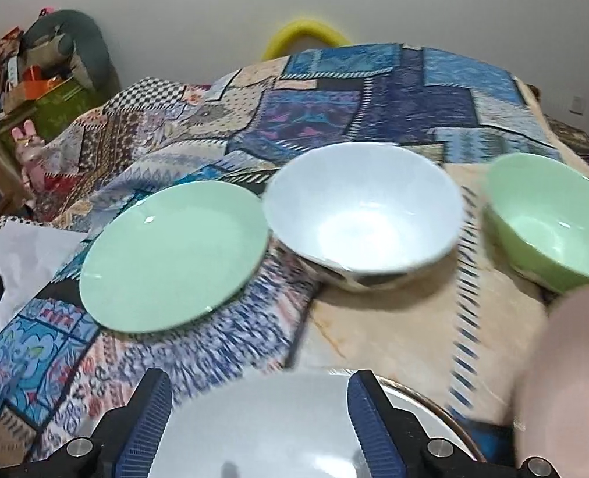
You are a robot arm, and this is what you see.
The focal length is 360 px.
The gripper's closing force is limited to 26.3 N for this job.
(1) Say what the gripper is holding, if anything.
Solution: The gripper isn't holding anything.
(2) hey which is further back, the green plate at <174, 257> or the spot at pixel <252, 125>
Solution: the spot at pixel <252, 125>
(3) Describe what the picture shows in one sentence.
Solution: A two-fingered gripper is over a patchwork-covered surface with a pale green plate, a white bowl, a green bowl, a white dish with a dark rim and part of a pink object.
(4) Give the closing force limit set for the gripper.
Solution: The gripper's closing force limit is 26.3 N.
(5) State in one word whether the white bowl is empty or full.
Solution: Empty
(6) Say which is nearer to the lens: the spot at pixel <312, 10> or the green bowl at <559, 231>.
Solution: the green bowl at <559, 231>
